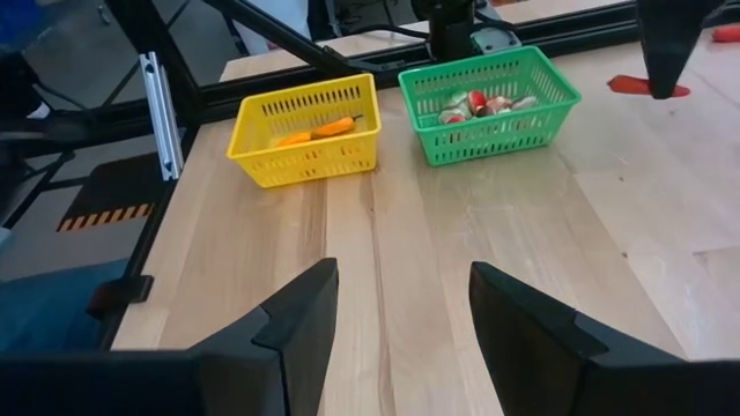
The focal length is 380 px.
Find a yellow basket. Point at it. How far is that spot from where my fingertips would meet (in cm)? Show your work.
Where the fingertips would meet: at (409, 274), depth ≈ 10.9 cm
Yellow basket: at (281, 113), depth ≈ 44.5 cm
Ahead = object depth - fingertip depth = 44.5 - 10.9 = 33.6 cm
Right of the fingertips ≈ -11.8 cm
Down from the fingertips ≈ -13.3 cm
Distance = √(ahead² + right² + down²) = √(33.6² + (-11.8)² + (-13.3)²) = 38.0 cm
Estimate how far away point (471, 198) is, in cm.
35.0
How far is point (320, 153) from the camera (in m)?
0.36
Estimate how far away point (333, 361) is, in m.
0.27
